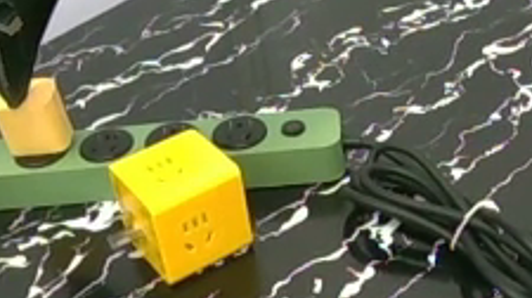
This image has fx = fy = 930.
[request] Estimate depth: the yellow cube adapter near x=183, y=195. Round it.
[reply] About 52 cm
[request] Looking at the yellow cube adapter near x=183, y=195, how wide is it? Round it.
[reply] About 7 cm
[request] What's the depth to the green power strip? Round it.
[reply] About 59 cm
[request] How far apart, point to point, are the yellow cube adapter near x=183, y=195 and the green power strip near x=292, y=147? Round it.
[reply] About 10 cm
